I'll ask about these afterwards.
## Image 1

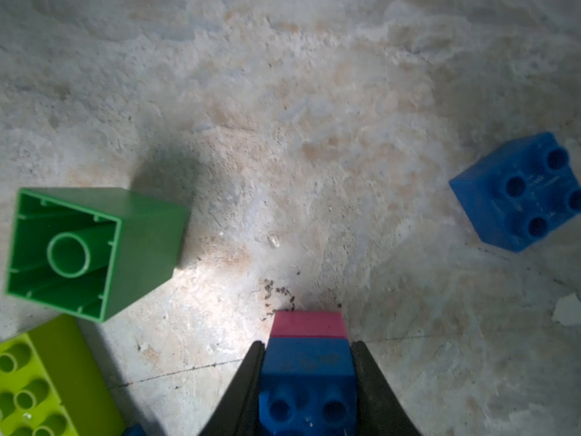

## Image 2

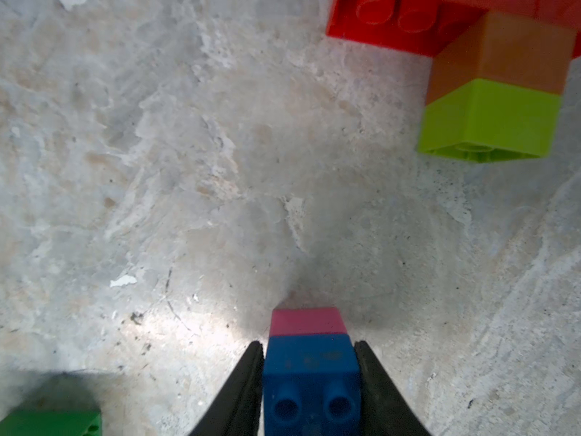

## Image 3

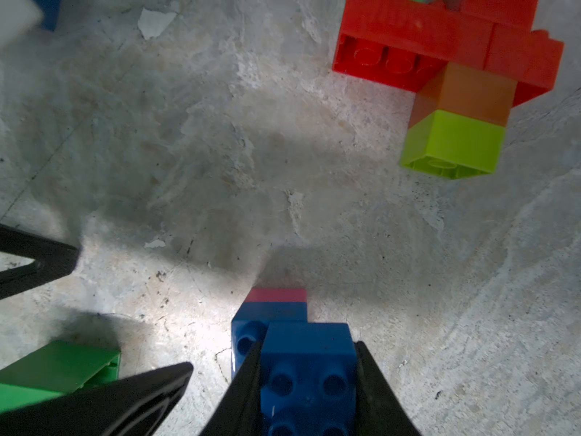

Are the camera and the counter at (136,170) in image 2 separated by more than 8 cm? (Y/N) Y.
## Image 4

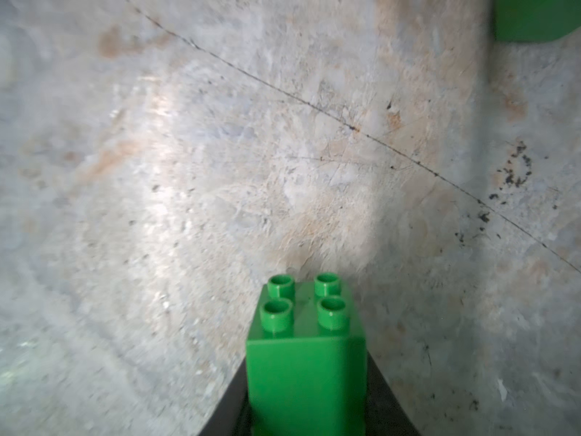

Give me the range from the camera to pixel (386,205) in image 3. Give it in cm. The camera is 13.6 cm from pixel (386,205) in image 3.
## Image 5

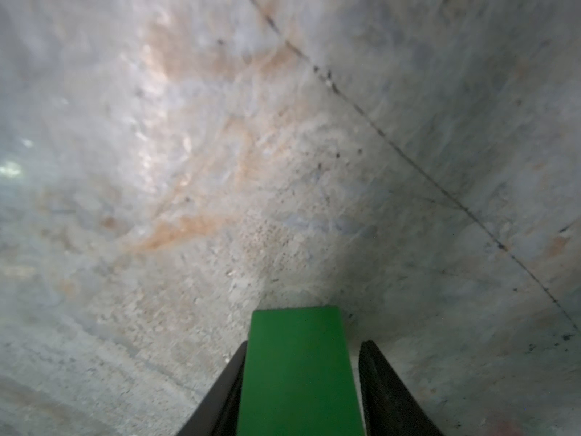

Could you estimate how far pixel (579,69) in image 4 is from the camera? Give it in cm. Roughly 11.6 cm from the viewpoint.
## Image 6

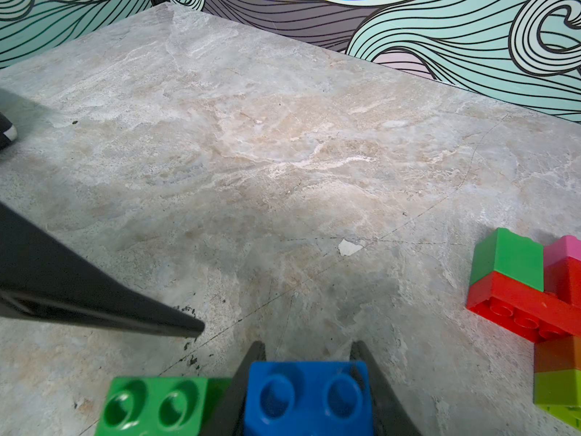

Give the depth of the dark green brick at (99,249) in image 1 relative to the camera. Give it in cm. I'd say 8.3 cm.
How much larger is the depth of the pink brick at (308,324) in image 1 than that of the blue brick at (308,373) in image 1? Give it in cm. Just about 2.7 cm.
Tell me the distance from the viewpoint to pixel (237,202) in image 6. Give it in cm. 23.1 cm, roughly.
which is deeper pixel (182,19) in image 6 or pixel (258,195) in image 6 I think pixel (182,19) in image 6.
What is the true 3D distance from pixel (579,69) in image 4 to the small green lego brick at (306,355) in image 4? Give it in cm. roughly 18.5 cm
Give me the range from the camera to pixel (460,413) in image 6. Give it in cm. I'd estimate 14.8 cm.
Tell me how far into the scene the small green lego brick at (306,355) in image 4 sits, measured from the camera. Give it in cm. 6.6 cm from the camera.
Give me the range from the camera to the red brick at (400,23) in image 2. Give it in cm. It's 9.2 cm away.
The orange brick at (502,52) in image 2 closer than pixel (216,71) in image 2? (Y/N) Y.
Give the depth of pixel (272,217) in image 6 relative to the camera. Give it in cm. Somewhere near 22.3 cm.
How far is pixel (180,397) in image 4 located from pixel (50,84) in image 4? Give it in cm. ~13.3 cm
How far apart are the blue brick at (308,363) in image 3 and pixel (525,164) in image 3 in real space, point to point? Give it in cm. Looks like 15.8 cm.
